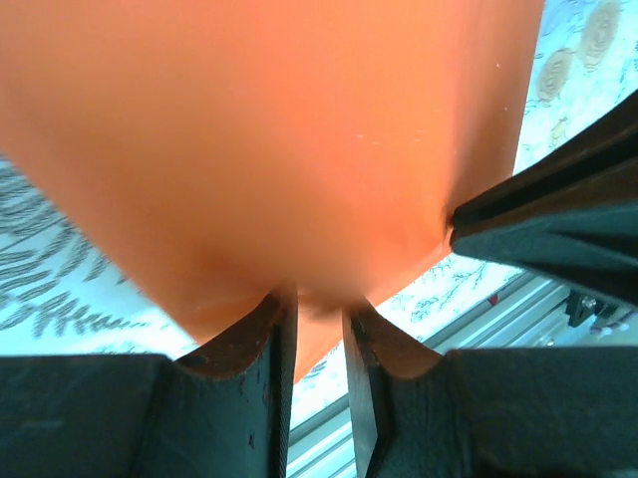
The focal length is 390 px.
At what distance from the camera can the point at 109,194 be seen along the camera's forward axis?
4.77 inches

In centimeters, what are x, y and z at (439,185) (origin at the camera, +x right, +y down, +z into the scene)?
(5.7, -2.5, 18.0)

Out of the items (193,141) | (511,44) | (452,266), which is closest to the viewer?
(193,141)

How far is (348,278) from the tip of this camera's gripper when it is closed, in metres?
0.03

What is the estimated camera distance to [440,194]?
0.18 meters

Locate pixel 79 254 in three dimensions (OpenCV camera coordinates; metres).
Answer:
(-0.075, 0.005, 0.123)

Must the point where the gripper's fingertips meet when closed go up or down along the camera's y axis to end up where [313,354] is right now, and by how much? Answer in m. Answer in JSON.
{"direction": "down", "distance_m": 0.035}

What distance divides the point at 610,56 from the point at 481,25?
5.18 inches

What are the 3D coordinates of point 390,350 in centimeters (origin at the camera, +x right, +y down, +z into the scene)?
(1.6, 2.3, 8.2)

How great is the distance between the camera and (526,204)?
5.70 inches

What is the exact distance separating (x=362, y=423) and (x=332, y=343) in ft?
0.33

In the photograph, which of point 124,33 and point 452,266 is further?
point 452,266

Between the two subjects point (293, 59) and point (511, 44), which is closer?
point (293, 59)

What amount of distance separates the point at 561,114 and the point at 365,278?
164mm

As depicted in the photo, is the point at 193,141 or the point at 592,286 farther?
the point at 592,286

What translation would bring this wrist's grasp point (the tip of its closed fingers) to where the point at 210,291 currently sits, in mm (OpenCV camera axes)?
(-42, 1, 2)

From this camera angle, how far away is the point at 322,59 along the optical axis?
13.8 cm

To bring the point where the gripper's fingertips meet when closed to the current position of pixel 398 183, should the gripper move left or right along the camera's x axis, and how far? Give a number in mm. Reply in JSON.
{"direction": "right", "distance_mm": 35}

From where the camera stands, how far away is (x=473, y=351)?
3.5 centimetres

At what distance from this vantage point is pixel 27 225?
0.369 feet

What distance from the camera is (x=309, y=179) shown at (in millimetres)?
152

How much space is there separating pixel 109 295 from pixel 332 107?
0.10 meters

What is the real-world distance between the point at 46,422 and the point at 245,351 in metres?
0.05

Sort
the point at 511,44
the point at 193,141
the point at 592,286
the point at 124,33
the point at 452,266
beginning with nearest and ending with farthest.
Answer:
the point at 124,33 → the point at 193,141 → the point at 592,286 → the point at 511,44 → the point at 452,266

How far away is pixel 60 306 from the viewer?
0.13 m

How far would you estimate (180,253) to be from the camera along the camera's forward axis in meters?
0.14
